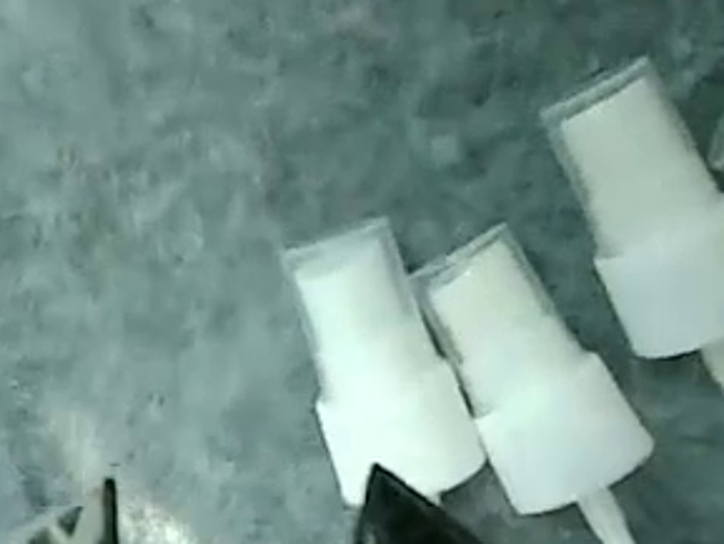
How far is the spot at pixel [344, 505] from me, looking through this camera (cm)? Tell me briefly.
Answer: The spot at pixel [344, 505] lies at roughly 18.0 centimeters from the camera.
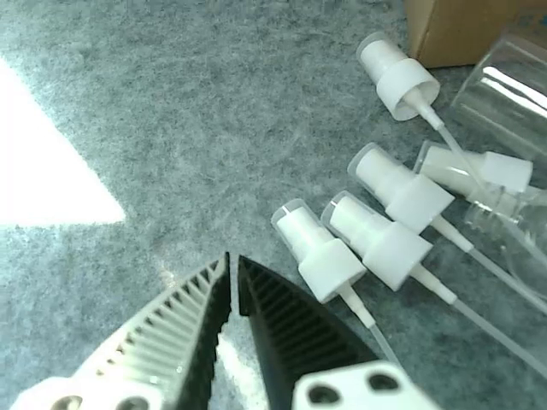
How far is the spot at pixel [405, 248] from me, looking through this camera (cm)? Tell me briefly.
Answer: The spot at pixel [405, 248] lies at roughly 13.2 centimeters from the camera.
